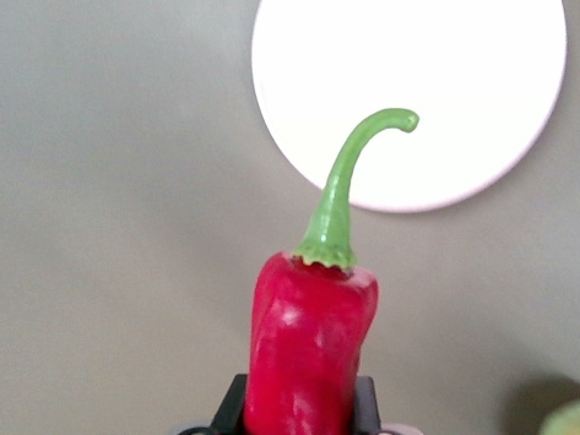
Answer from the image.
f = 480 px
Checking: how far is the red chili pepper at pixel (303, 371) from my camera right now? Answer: 11.4 cm.
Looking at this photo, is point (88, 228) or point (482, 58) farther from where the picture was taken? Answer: Point (88, 228).
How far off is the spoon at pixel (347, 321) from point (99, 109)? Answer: Not in frame.
